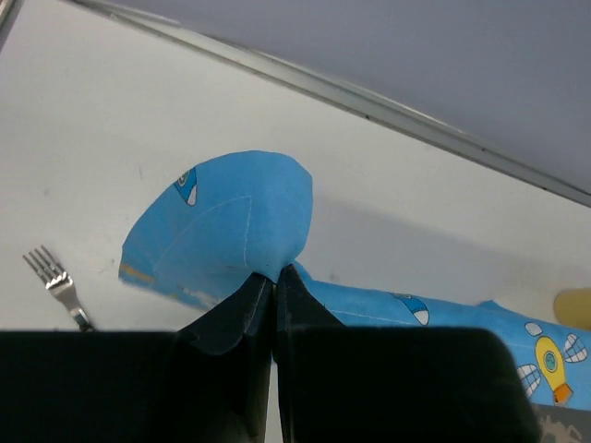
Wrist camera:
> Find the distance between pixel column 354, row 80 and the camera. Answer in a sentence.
Looking through the camera, pixel column 354, row 80 is about 54.5 centimetres away.
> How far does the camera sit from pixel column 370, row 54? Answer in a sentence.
The camera is separated from pixel column 370, row 54 by 48.4 centimetres.
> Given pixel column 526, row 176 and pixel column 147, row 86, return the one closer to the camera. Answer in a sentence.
Of pixel column 526, row 176 and pixel column 147, row 86, the one in front from the camera's view is pixel column 147, row 86.
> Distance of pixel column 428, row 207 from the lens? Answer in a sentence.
From where the picture was taken, pixel column 428, row 207 is about 58.9 centimetres away.
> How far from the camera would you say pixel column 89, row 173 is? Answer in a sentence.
The range from the camera to pixel column 89, row 173 is 44.0 centimetres.
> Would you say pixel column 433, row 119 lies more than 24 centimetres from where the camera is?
Yes
